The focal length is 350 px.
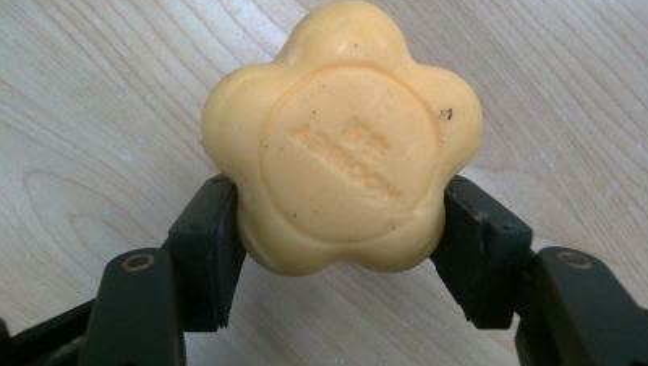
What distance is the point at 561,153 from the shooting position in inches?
5.45

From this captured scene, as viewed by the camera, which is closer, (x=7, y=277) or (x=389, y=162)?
(x=389, y=162)

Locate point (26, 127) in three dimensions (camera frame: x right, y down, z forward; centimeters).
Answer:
(-10.4, -2.0, 12.0)

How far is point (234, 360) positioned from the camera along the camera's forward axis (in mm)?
129

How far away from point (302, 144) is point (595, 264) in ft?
0.192

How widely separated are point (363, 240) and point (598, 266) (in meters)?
0.043

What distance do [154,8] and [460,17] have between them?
0.111 metres

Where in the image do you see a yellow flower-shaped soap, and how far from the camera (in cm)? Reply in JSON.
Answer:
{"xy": [341, 138], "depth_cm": 6.6}

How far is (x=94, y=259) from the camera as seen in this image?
124mm

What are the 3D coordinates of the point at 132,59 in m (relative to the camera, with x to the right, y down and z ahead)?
(-0.068, -0.044, 0.122)

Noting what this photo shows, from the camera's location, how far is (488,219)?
0.071m

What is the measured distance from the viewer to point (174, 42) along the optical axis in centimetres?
12.4

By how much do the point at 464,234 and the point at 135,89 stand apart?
0.116m

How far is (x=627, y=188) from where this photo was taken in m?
0.141

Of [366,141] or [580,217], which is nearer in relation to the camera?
[366,141]

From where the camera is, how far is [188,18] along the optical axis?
0.124 metres

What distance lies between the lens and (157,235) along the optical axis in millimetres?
125

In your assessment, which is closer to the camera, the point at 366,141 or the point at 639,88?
the point at 366,141
